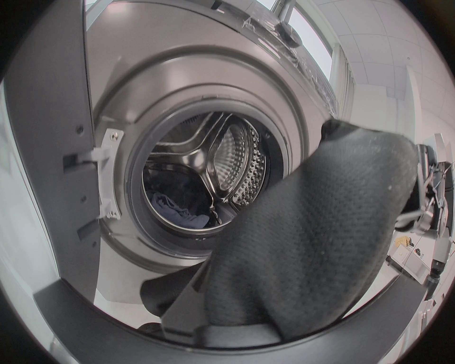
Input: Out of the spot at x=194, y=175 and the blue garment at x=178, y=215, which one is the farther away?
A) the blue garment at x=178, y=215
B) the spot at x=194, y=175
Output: B
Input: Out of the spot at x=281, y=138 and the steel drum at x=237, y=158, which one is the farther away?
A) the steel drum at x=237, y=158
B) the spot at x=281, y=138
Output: A
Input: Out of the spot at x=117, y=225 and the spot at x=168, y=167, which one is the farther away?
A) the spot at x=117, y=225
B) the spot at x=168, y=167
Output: B
